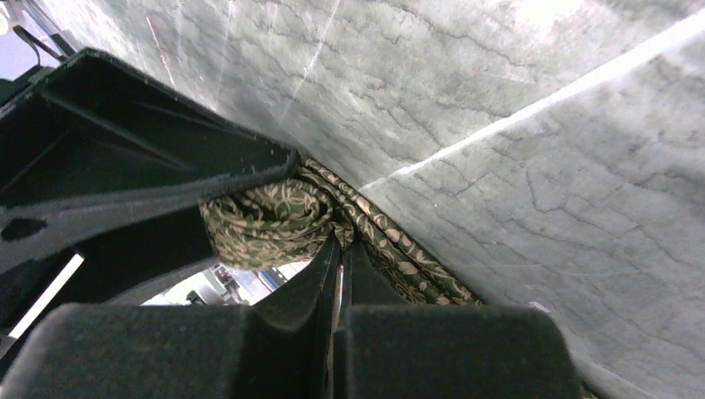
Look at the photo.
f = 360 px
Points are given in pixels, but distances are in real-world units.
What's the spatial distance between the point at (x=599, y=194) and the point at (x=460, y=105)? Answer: Approximately 1.2 in.
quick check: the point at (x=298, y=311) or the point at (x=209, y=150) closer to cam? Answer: The point at (x=298, y=311) sits closer.
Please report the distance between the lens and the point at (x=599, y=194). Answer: 2.5 in.
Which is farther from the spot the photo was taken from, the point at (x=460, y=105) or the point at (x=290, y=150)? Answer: Probably the point at (x=290, y=150).
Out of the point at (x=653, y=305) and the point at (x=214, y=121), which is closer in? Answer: The point at (x=653, y=305) is nearer the lens.
